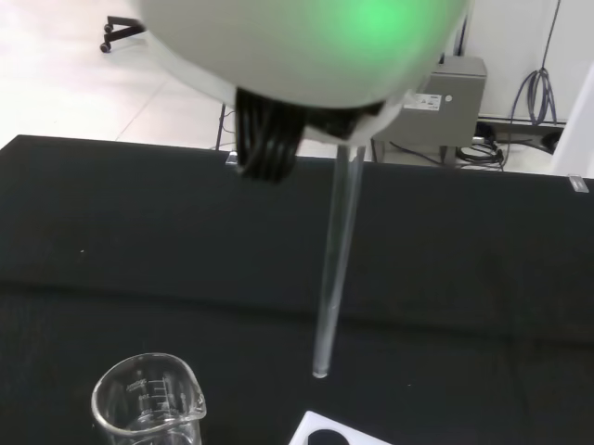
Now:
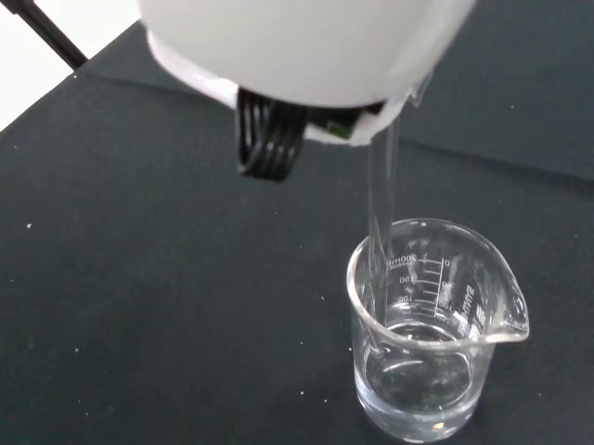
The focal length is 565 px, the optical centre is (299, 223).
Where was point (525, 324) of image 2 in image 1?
[203, 408]
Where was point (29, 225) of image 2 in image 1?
out of view
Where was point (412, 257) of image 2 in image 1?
[143, 380]
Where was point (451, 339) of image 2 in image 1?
[182, 434]
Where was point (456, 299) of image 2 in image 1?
[177, 405]
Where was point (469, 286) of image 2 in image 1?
[182, 394]
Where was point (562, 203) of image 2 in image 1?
[262, 326]
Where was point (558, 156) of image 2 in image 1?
[260, 294]
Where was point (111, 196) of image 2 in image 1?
out of view
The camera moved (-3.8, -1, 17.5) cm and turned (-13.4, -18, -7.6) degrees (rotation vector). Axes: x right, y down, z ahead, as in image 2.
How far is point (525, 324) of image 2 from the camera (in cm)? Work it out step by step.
Match in image 1: (203, 408)
Lens distortion: small
With the camera's turn undone = (203, 408) rotated by (13.4, 18, 7.6) degrees = (369, 266)
Disparity in x = 369 - 525 = -156 px
Pixels from centre = 369 - 299 = 70 px
Depth = (focal length * move right - pixels from centre * move ahead) / disparity = (565 * (-3.8) - 70 * 17.5) / (-156) = (-2147 - 1225) / (-156) = -3372 / (-156) = 21.6 cm
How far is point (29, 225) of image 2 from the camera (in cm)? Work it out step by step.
Match in image 1: out of view, so can't triangulate
Depth by eye ~ 41.1 cm
